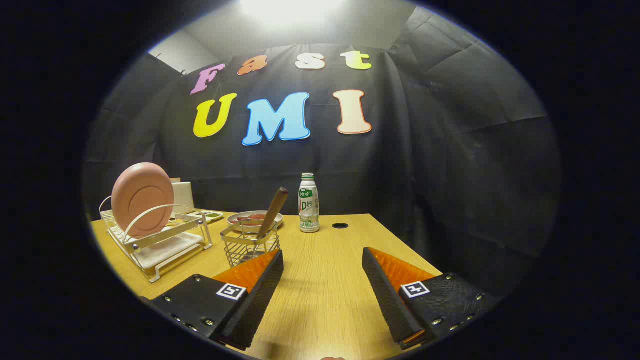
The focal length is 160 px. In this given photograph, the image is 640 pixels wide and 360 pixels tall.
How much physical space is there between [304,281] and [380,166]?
0.645m

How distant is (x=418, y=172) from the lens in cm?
65.9

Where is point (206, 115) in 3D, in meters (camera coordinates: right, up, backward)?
(-0.700, 0.481, -0.692)

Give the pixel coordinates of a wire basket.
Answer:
[249, 243]

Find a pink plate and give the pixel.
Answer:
[141, 198]

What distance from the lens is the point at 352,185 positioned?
72.3cm

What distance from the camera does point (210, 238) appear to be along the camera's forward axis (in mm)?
313

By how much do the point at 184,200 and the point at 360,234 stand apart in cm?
74.0

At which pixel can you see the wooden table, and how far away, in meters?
[325, 285], 0.193 meters

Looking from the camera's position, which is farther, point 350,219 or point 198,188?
point 198,188

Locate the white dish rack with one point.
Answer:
[165, 249]

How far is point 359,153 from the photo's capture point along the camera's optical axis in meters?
0.719

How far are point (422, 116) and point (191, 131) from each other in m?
1.259

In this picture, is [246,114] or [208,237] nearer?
[208,237]

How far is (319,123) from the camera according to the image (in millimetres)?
718

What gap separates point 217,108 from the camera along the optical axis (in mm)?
698

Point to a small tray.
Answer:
(207, 215)

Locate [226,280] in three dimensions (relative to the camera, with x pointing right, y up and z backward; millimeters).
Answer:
(-65, -72, -77)

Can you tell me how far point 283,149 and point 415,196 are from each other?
0.662 meters

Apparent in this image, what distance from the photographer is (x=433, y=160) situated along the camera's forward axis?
1.859ft

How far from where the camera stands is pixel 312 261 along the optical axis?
0.272m

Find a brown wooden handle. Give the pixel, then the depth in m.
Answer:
[274, 209], 0.196 m

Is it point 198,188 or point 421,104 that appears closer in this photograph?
point 421,104
